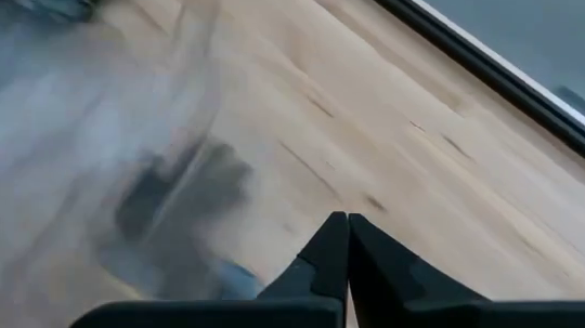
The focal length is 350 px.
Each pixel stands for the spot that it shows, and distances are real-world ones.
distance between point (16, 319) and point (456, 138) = 0.562 m
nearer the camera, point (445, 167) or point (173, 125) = point (445, 167)
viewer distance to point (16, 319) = 0.428 m
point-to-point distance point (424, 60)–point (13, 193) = 0.561 m
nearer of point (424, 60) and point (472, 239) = point (472, 239)
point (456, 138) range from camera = 0.406 m
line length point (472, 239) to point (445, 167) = 0.086 m
